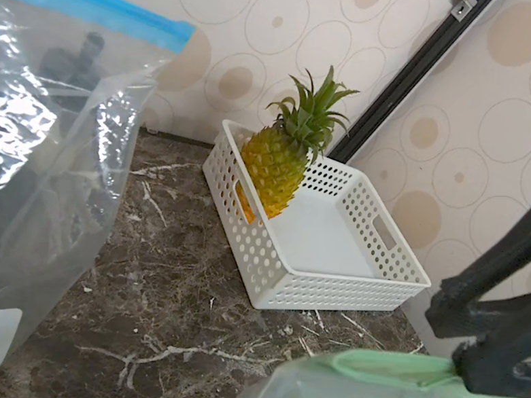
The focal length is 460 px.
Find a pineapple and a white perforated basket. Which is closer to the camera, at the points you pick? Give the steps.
Pineapple: at (287, 145), depth ≈ 60.6 cm
White perforated basket: at (328, 257), depth ≈ 74.4 cm
Comparison: 60.6 < 74.4
Closer to the camera: pineapple
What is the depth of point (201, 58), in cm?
66.3
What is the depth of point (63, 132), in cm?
16.5
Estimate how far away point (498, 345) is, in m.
0.14
